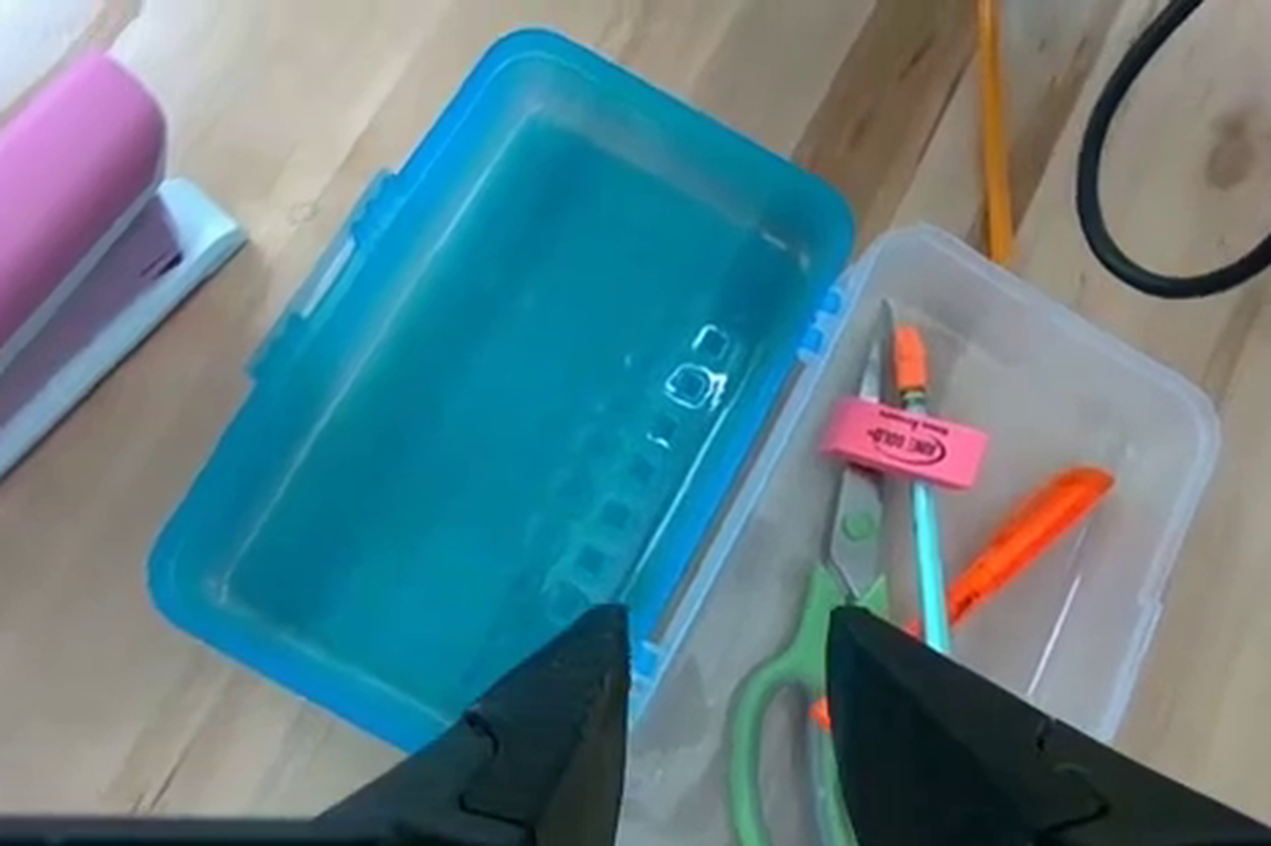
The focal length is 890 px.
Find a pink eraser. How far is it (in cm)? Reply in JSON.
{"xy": [902, 439], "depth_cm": 29.5}
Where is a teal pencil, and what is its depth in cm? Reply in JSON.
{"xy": [923, 556], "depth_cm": 29.3}
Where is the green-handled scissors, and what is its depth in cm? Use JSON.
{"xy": [798, 749], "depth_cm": 29.1}
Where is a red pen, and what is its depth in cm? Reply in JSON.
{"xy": [1013, 534], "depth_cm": 30.3}
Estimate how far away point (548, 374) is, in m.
0.301
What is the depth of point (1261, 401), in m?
0.337
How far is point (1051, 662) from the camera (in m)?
0.306
